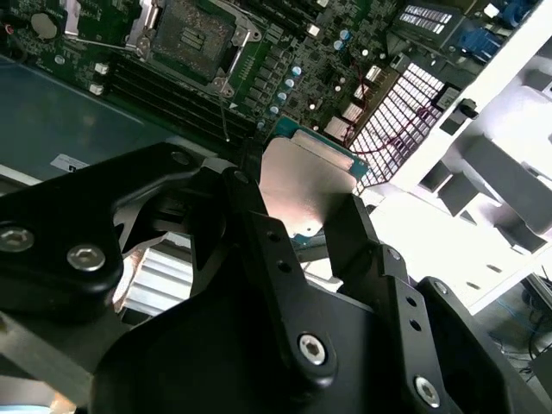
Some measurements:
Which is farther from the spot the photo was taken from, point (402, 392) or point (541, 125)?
point (541, 125)
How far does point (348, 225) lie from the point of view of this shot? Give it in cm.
14.1 centimetres
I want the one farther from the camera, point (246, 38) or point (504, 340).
point (504, 340)
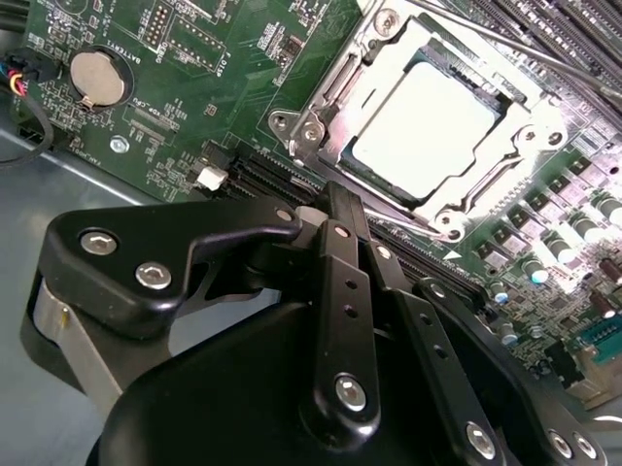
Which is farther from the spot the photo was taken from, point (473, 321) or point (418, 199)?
point (418, 199)
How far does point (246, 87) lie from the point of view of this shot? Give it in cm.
14.8 centimetres
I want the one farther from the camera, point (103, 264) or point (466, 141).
point (466, 141)
